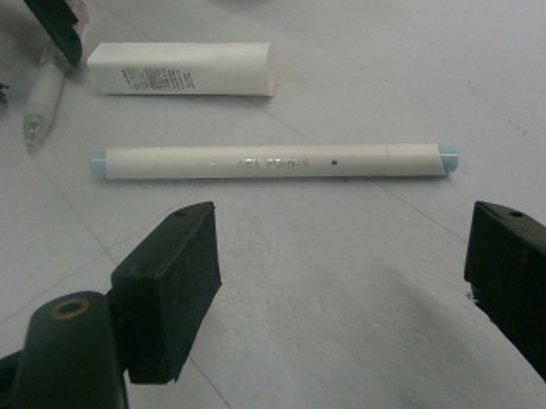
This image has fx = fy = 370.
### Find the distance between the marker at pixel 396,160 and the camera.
5.8 inches

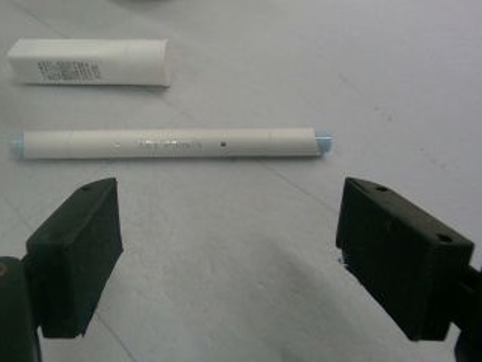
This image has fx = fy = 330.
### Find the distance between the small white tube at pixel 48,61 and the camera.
6.9 inches

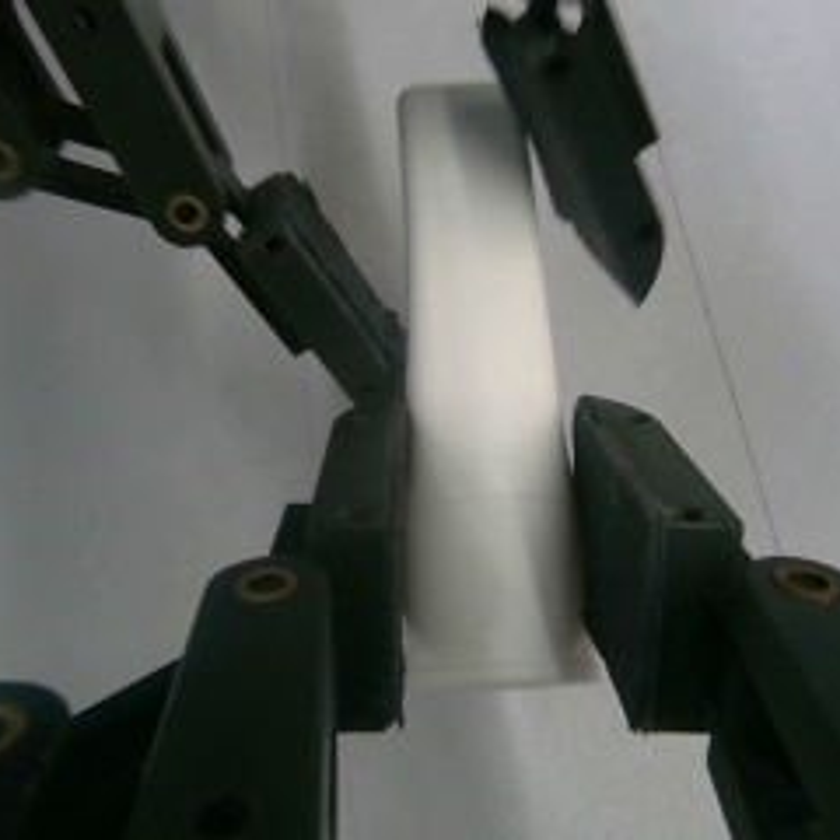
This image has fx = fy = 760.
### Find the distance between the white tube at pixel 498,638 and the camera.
3.1 inches

